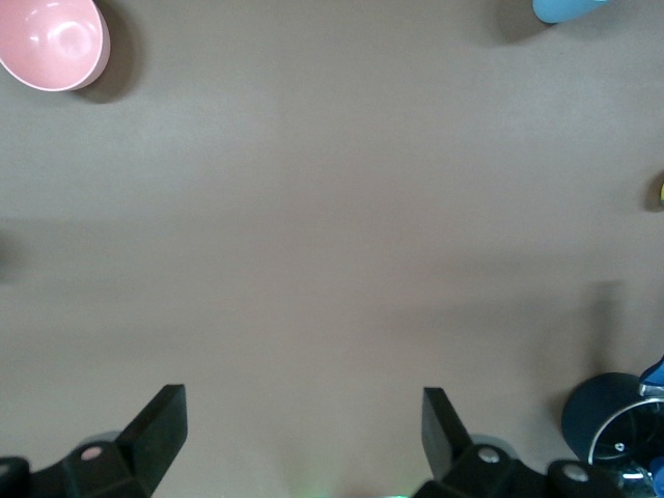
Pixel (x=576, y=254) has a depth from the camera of 0.58 metres.
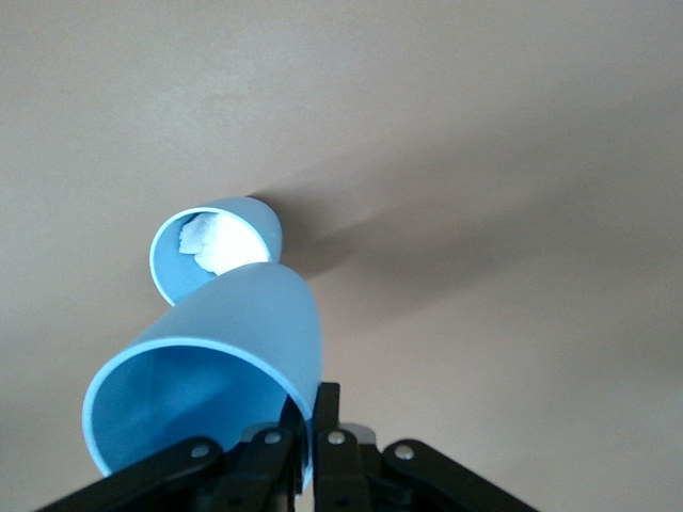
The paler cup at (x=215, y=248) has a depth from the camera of 0.33 metres.
